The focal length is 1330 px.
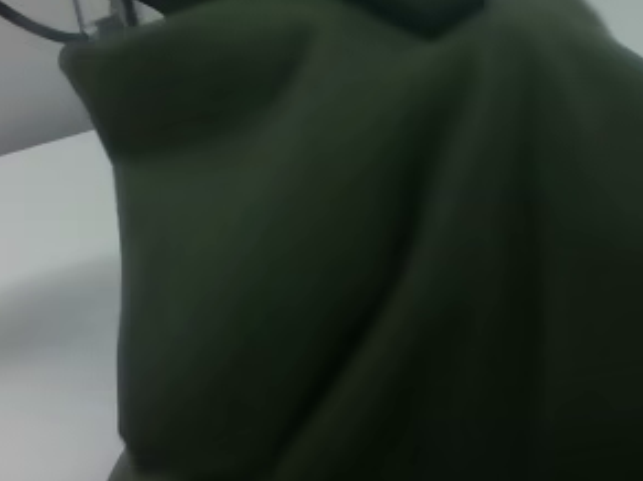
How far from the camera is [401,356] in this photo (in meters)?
0.32

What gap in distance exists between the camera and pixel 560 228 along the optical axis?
0.32 m

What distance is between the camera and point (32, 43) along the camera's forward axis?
0.91m

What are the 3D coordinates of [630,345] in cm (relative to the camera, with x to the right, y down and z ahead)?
(7.6, 2.6, 32.7)

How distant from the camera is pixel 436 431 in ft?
1.10

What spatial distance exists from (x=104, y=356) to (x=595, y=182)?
30.8 centimetres

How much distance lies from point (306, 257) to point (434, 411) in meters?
0.05

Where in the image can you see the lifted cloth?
(502, 298)

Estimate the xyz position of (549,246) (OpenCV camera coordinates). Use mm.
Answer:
(54, 1, 317)

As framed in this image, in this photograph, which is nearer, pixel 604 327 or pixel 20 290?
pixel 604 327

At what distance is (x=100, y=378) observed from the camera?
21.81 inches

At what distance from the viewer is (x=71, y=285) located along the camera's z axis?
0.65m

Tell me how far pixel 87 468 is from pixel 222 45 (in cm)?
21.7

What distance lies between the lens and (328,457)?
33.7cm

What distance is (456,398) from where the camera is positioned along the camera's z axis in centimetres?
33.1

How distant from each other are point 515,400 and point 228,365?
7.2 centimetres
